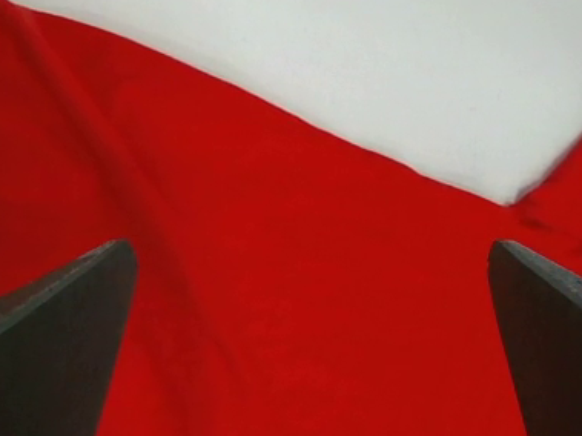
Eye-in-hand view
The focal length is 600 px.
Q1. How far past the fingertips, in the pointing direction, is the red cloth at (314,389)?
A1. 1.8 inches

